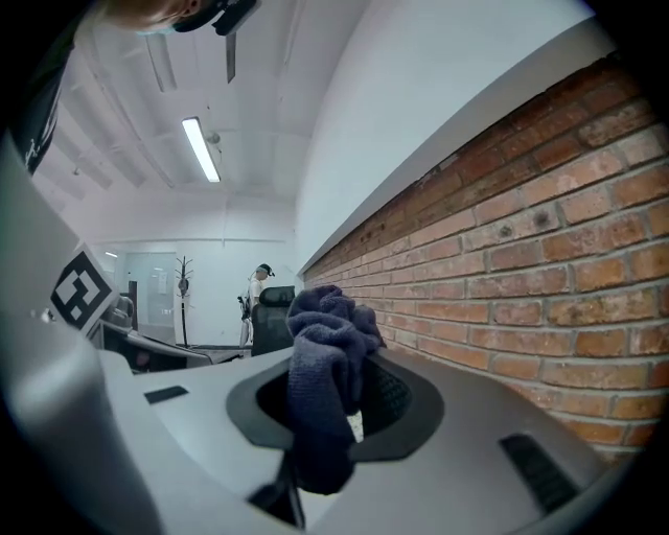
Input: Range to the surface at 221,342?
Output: Around 248.9 cm.
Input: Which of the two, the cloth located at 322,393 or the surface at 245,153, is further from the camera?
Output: It's the surface at 245,153.
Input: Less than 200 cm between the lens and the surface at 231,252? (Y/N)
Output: N.
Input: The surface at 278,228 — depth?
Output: Maybe 324.8 cm.
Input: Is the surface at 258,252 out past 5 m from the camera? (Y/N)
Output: N.
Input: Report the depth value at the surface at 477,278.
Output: It's roughly 31.1 cm from the lens.
